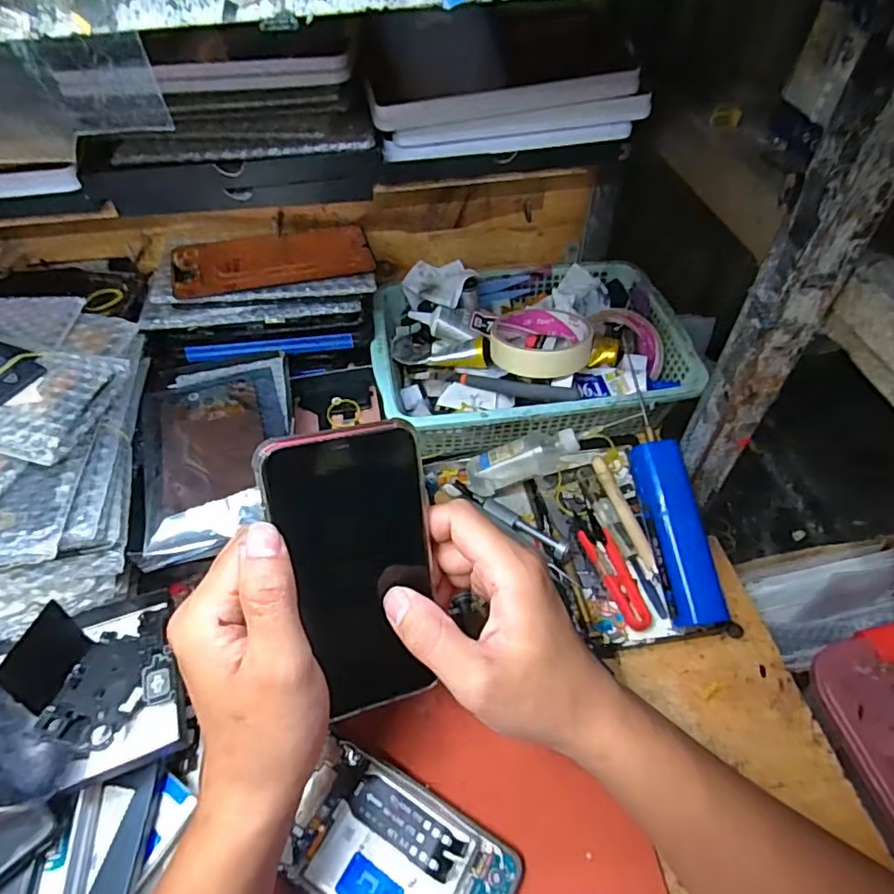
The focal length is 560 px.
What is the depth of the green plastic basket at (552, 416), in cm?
51.7
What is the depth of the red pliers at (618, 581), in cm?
42.9
